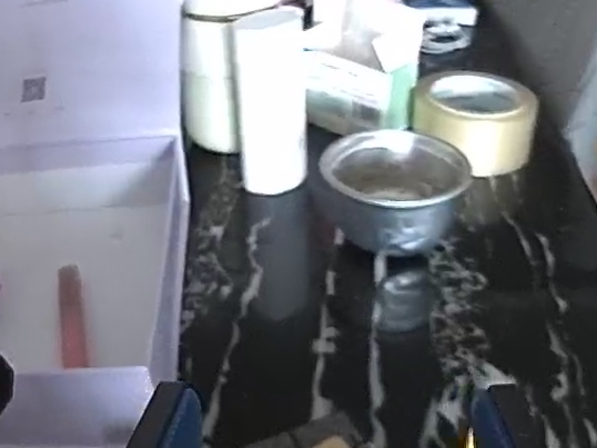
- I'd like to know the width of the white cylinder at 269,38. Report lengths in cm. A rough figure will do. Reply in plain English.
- Somewhere near 5 cm.
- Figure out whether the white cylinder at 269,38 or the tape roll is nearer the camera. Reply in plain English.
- Should be the white cylinder.
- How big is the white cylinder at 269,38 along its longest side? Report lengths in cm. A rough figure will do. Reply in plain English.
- It's about 14 cm long.
